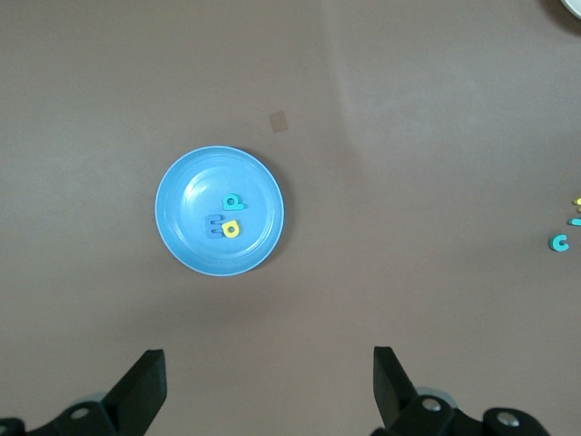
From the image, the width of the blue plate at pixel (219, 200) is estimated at twenty centimetres.
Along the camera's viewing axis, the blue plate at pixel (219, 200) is fifty-five centimetres out.
